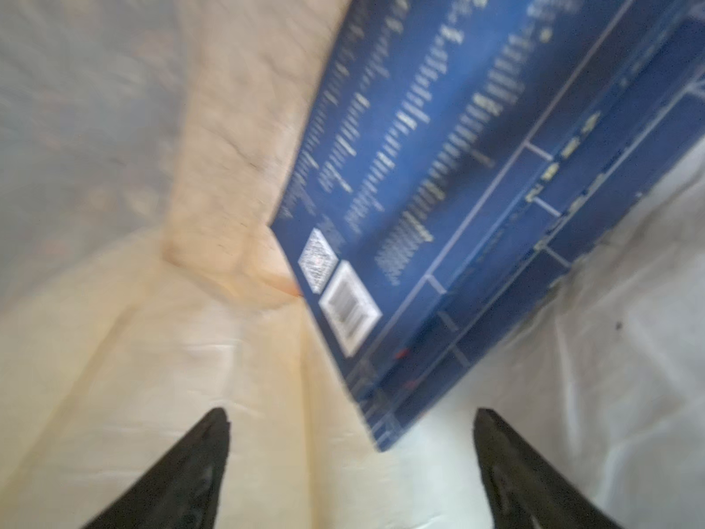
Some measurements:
Estimate the camera's range to the spot at <147, 513>. I need it in centimetres.
Answer:
6.4 cm.
Can you tell how far the spot at <219, 434> is from the camera (centimetres)?
Answer:
9.5 cm.
Is it the case that the spot at <402, 363> lies farther from the camera than the spot at <521, 165>? Reply YES or NO.
Answer:
YES.
